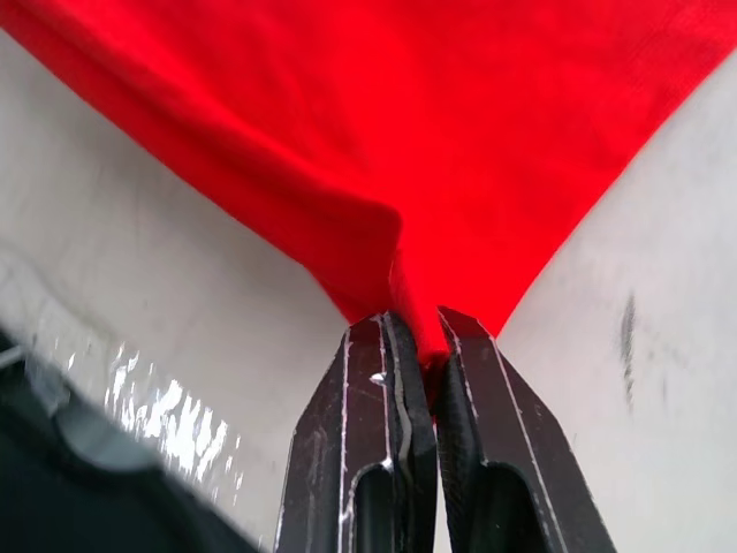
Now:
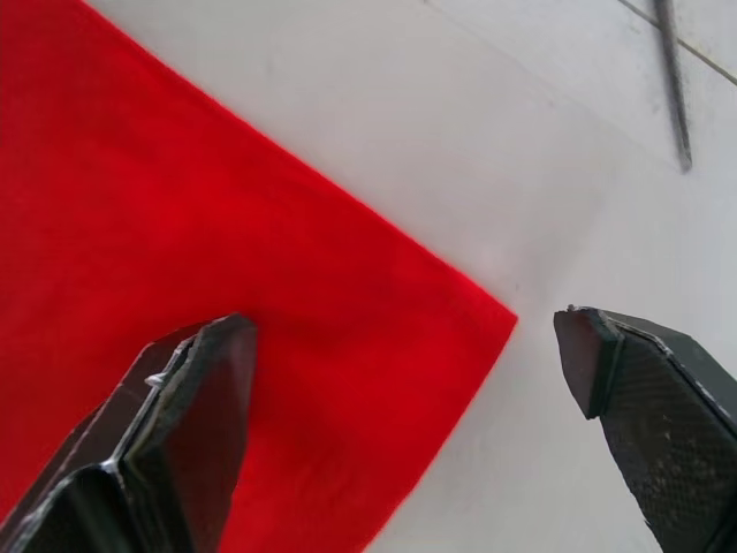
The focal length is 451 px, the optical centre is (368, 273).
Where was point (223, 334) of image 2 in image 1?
on the gripper
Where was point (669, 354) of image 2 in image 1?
on the gripper
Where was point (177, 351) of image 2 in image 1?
on the gripper
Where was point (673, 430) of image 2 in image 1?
on the gripper
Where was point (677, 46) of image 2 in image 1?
out of view
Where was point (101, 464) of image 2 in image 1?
on the gripper
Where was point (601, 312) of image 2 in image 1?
on the gripper
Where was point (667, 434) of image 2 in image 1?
on the gripper
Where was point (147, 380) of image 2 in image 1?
on the gripper
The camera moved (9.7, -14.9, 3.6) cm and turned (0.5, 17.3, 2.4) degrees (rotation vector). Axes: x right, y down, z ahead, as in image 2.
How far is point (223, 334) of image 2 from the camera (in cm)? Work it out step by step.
Match in image 1: it moves with the camera, so can't triangulate
Depth by eye ~ 8.0 cm
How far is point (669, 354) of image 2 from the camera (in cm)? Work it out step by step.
Match in image 1: it moves with the camera, so can't triangulate
Depth by eye ~ 6.8 cm
